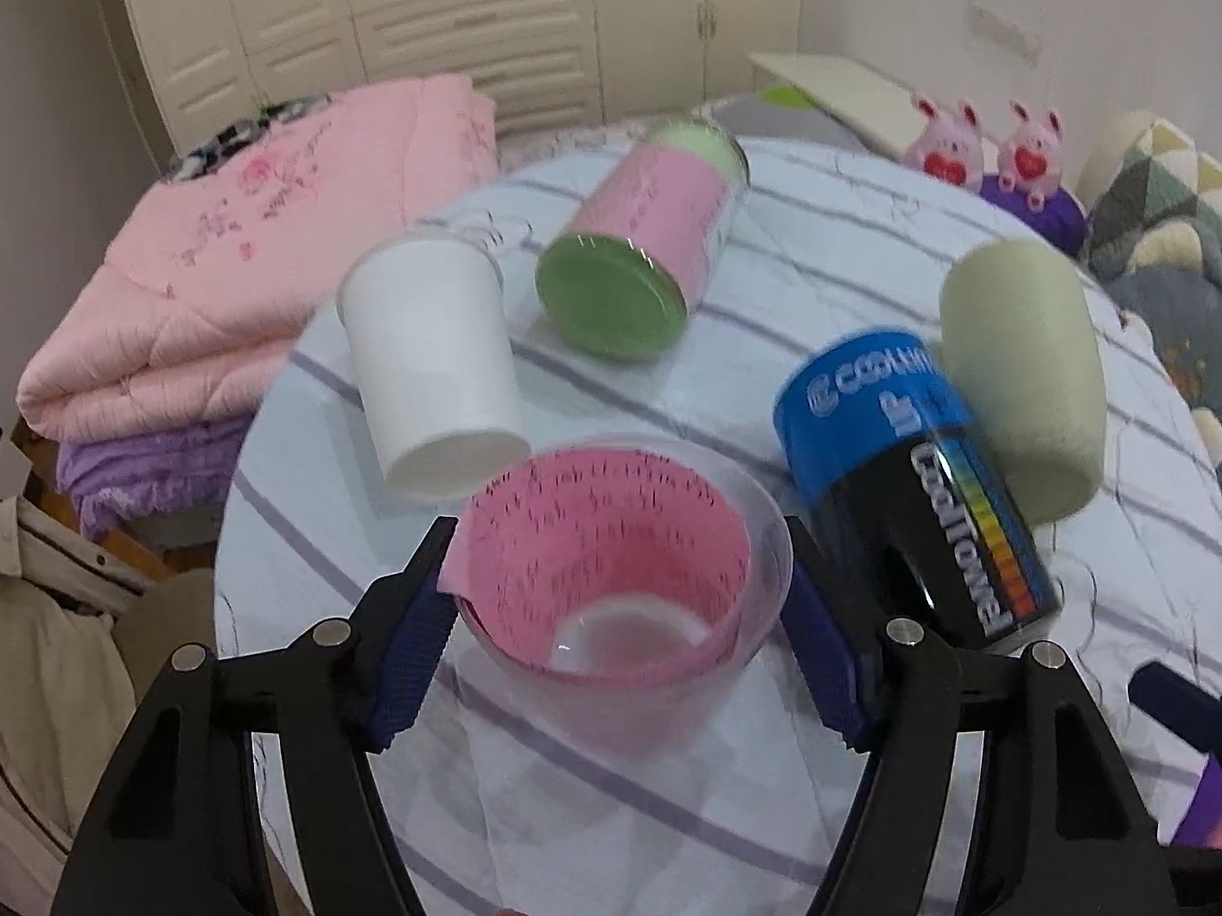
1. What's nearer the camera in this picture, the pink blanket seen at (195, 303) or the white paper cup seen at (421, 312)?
the white paper cup
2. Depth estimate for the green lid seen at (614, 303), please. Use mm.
approximately 211mm
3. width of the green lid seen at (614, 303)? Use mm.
approximately 63mm
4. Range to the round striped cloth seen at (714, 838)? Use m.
approximately 0.11m
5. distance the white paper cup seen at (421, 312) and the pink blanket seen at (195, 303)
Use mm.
approximately 639mm
